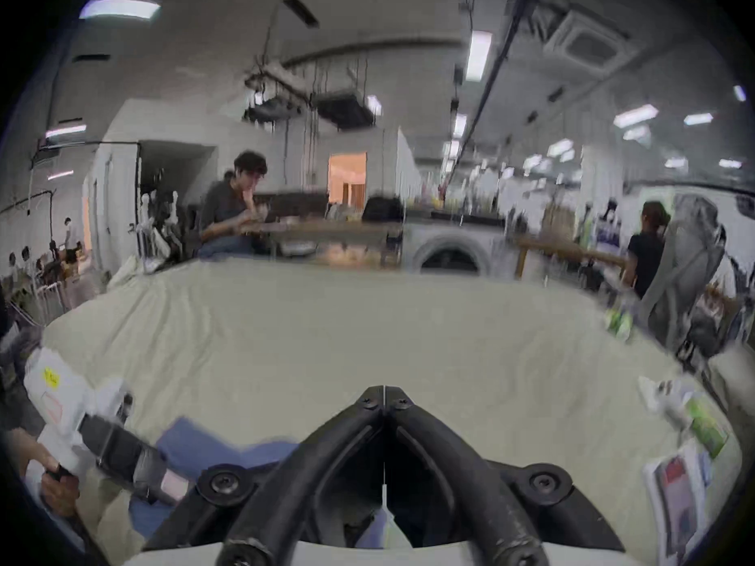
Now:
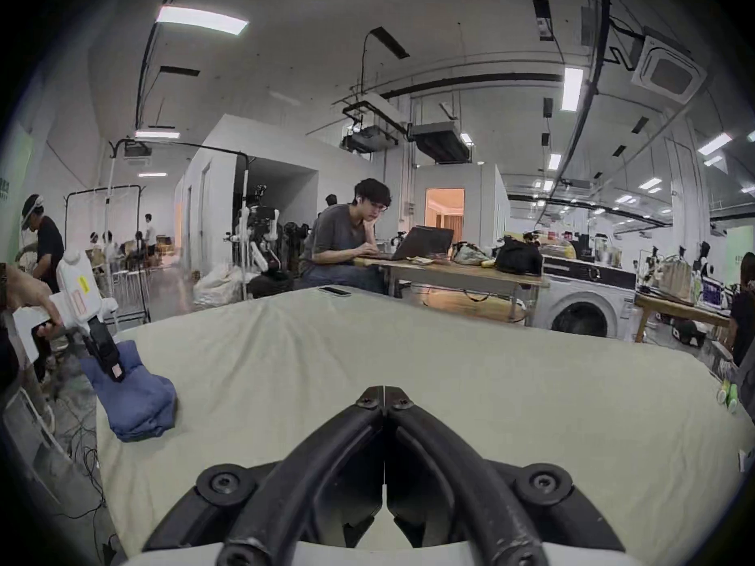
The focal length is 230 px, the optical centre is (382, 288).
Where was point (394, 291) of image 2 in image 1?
[276, 254]
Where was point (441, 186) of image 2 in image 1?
[343, 153]
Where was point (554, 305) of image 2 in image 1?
[419, 250]
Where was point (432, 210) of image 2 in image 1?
[338, 179]
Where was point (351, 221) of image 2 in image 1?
[234, 193]
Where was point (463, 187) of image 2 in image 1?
[365, 153]
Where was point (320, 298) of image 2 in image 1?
[200, 266]
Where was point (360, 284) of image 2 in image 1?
[240, 250]
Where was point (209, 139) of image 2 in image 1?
[112, 128]
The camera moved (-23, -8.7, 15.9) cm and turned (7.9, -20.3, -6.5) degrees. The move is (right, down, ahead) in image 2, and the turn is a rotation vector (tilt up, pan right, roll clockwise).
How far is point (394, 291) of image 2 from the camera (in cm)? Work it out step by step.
Match in image 1: (276, 254)
Lens distortion: too large to triangulate
Estimated depth ≈ 152.5 cm
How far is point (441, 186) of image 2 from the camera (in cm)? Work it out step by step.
Match in image 1: (343, 153)
Lens distortion: too large to triangulate
Estimated depth ≈ 587.7 cm
